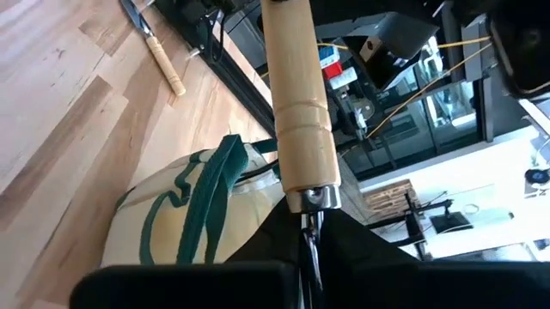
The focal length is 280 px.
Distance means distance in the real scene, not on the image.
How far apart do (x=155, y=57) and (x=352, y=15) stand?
1.264 ft

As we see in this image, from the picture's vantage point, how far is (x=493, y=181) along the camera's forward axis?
4632 mm

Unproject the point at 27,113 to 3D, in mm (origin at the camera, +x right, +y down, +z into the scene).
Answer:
(-225, -36, 245)

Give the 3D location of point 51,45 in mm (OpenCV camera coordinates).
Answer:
(-238, -112, 285)

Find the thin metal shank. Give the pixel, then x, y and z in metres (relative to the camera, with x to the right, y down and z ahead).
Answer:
(309, 225), at (0.009, 0.021, 0.082)

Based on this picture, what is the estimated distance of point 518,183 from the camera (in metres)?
4.490

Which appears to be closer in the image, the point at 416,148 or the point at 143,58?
the point at 143,58

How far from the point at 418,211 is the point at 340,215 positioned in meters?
3.835

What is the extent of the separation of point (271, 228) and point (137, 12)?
0.463m

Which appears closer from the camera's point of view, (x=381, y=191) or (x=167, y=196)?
(x=167, y=196)

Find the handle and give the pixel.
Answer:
(297,93)

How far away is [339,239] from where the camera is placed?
0.067 meters

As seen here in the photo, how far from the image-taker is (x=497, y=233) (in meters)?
4.352

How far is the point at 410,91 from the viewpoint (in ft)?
13.454

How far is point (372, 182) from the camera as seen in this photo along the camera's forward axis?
535.4 centimetres

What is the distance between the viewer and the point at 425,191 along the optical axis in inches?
198.41

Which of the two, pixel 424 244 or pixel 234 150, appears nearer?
pixel 234 150

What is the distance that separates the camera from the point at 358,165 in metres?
5.323

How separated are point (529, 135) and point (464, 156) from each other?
902 millimetres
